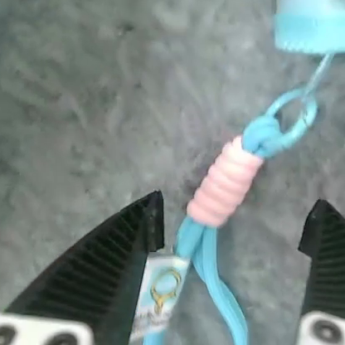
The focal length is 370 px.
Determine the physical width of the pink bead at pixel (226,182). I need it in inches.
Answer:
0.6 in
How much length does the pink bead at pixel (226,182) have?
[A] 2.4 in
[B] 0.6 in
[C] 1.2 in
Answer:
C
